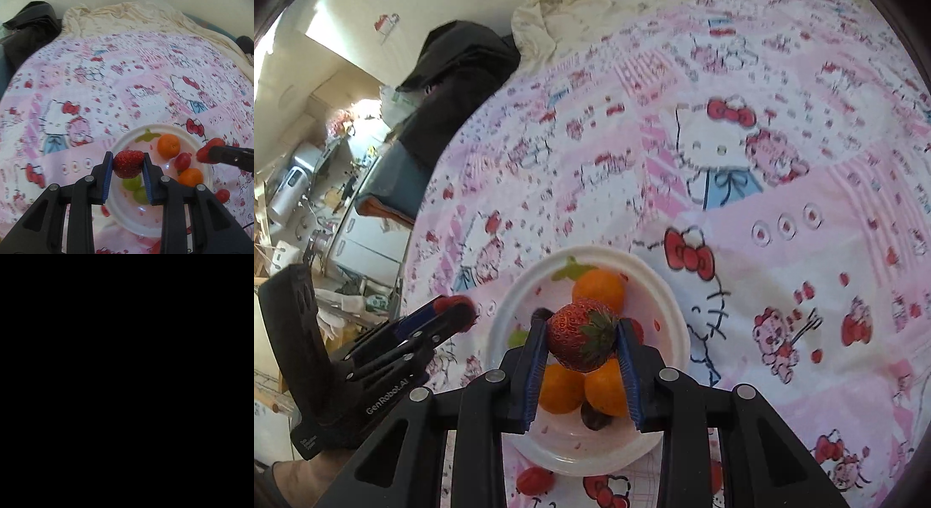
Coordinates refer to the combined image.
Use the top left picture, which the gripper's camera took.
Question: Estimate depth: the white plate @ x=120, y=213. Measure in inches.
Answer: 5.6

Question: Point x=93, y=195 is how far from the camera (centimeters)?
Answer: 6.5

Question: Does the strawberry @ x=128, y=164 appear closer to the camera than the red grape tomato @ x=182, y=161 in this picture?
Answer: yes

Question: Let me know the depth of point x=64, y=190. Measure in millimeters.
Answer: 67

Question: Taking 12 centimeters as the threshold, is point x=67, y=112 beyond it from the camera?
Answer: yes

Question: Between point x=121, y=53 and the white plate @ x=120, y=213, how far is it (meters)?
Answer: 0.436

